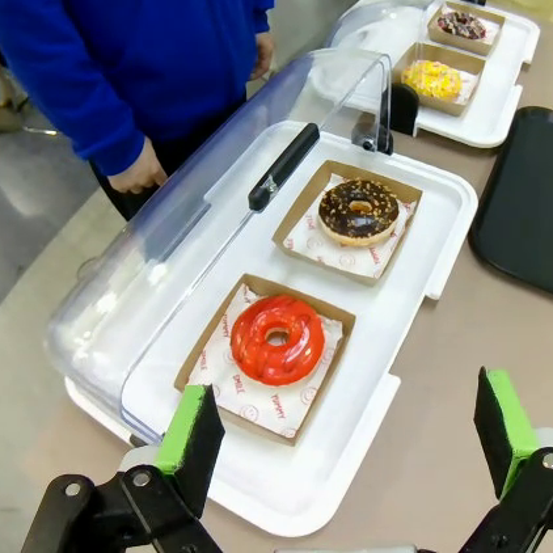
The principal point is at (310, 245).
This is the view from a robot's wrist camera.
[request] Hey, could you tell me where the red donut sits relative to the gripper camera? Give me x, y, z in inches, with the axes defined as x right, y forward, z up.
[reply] -1.2, 16.9, -4.4
